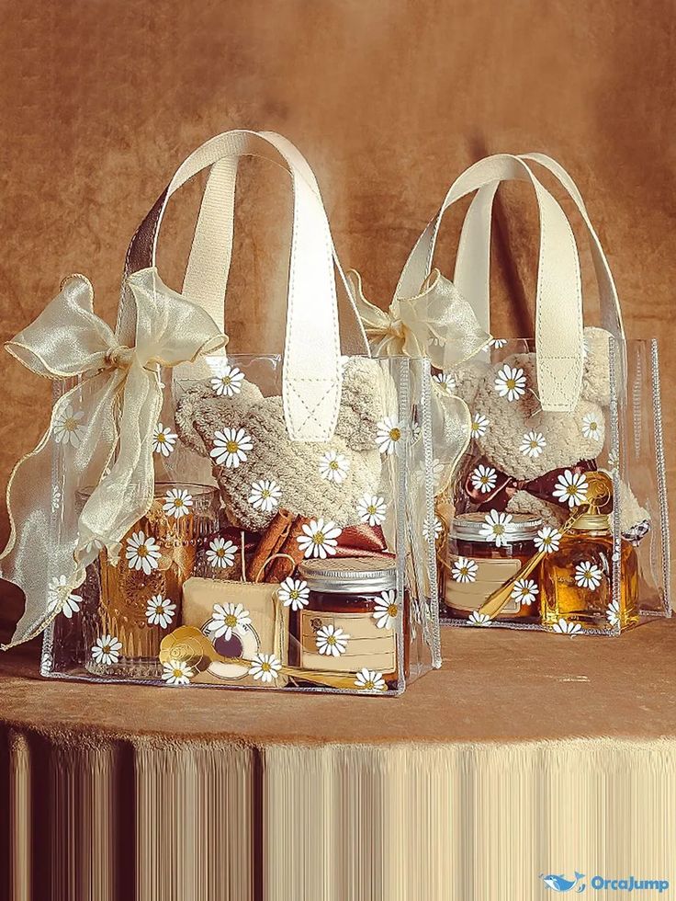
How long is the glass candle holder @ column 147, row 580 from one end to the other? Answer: About 13.0 cm.
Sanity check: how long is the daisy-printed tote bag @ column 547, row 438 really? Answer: About 33.2 cm.
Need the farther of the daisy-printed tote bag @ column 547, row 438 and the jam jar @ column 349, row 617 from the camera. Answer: The daisy-printed tote bag.
